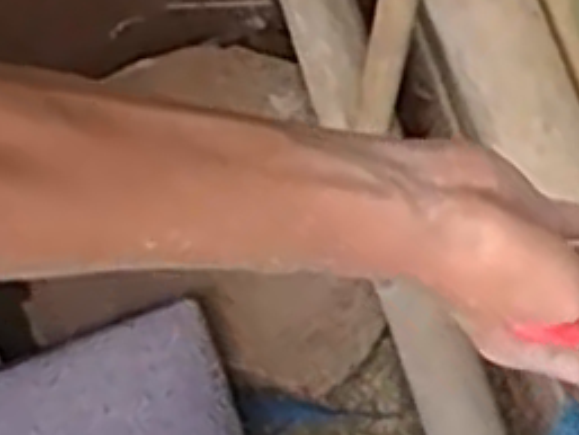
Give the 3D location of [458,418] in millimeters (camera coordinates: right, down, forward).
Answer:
(144, 172, 1140)

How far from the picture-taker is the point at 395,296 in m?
1.169

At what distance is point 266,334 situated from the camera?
1.212 meters

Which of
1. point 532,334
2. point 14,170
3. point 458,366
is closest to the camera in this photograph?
point 14,170

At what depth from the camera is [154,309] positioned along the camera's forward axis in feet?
3.922

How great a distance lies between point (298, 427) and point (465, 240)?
74.8cm

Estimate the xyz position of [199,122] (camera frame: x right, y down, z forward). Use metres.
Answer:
(-0.032, -0.034, 0.499)

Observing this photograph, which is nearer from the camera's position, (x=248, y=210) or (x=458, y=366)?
(x=248, y=210)

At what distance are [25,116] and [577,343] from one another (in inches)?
9.46

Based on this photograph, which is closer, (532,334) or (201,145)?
(201,145)

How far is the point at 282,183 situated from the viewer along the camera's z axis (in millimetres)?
503

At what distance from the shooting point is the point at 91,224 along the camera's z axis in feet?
1.549

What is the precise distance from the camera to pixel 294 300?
1.225 meters

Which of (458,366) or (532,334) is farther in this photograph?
(458,366)

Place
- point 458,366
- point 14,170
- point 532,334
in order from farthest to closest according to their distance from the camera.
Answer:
point 458,366
point 532,334
point 14,170

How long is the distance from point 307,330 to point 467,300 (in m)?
0.695

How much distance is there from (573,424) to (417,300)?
29.3 cm

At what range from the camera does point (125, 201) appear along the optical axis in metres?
0.478

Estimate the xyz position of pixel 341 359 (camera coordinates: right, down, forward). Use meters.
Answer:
(0.047, 0.129, 1.219)

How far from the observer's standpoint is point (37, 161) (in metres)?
0.468

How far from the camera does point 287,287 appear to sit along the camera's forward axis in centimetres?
122.9

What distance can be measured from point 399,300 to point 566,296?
2.104 ft

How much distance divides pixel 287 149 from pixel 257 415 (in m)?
0.767
